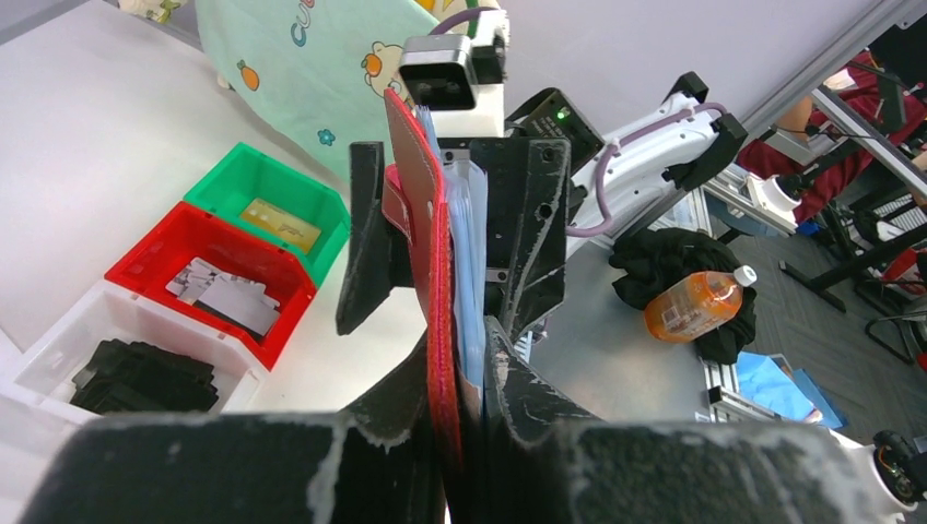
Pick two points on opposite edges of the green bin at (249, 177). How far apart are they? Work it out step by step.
True size ≈ 18.0 cm
Opposite edges: (216, 167), (340, 248)
Size in the image = √((340 − 216)² + (248 − 167)²) = 148 px
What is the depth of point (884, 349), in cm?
329.4
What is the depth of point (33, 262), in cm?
50.2
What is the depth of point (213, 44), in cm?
65.5
